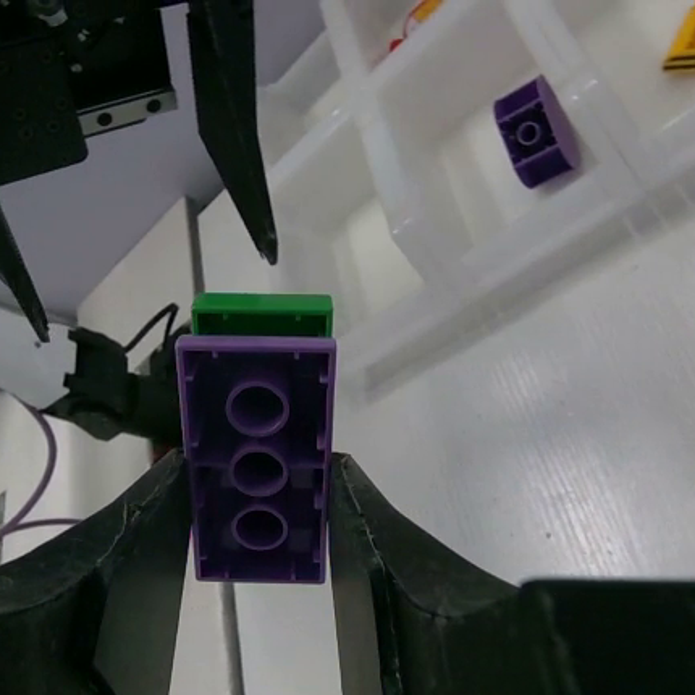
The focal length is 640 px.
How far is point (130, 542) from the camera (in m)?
0.09
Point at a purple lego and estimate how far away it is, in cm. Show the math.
Pixel: (257, 395)
Edge pixels: (188, 457), (329, 461)
Apparent size = √((329 - 188)² + (461 - 457)²) = 141 px
True size ≈ 3.0 cm
Distance = focal length × true size / apparent size = 640 × 3.0 / 141 = 13.6 cm
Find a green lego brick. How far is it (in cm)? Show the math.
Pixel: (217, 314)
Edge pixels: (192, 313), (331, 316)
Apparent size = √((331 - 192)² + (316 - 313)²) = 139 px
True size ≈ 3.0 cm
Distance = focal length × true size / apparent size = 640 × 3.0 / 139 = 13.8 cm
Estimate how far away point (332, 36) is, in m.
0.53
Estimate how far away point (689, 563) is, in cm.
30.9
